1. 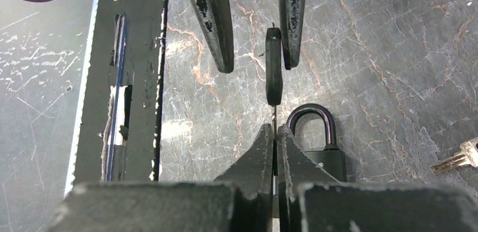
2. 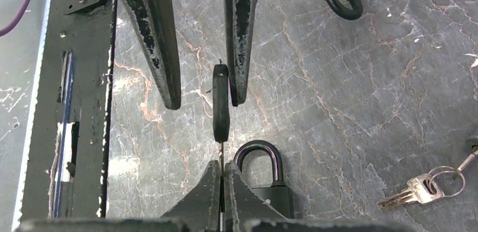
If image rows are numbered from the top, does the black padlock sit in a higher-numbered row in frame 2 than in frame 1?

Yes

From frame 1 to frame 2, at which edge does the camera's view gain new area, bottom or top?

Top

